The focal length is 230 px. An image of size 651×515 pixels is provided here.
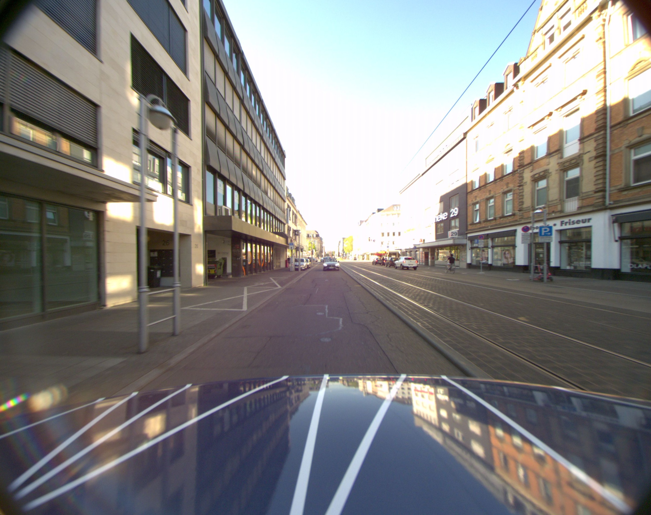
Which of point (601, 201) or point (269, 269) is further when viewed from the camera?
point (269, 269)

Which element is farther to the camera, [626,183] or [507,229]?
[507,229]

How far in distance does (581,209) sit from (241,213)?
23.0m

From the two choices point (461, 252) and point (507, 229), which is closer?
point (507, 229)

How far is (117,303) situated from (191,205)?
5.66 meters

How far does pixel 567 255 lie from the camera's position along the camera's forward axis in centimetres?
1982

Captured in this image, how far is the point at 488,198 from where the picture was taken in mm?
23735

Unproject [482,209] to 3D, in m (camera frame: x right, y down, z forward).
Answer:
(16.75, -5.39, 24.55)

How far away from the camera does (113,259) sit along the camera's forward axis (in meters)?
7.00

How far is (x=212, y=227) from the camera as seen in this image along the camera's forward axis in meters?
12.0

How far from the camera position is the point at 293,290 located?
1218 cm

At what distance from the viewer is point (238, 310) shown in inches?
291

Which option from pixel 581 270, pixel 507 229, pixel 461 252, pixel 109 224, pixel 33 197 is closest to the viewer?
pixel 33 197

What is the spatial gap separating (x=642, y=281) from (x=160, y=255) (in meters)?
25.0

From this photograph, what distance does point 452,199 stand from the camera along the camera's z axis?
30.6 metres

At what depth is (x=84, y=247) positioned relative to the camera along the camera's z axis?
666 cm

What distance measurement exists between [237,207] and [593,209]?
2309 cm

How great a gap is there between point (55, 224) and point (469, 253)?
105ft

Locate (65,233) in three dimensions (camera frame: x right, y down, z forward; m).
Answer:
(-7.96, -0.80, 6.97)

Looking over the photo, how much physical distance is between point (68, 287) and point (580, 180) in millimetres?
26324

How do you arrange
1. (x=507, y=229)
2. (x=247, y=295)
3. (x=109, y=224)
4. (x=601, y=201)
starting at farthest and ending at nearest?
(x=507, y=229)
(x=601, y=201)
(x=247, y=295)
(x=109, y=224)

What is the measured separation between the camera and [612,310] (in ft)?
20.5

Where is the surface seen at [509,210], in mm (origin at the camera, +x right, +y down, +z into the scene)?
(16956, -4602, 21222)
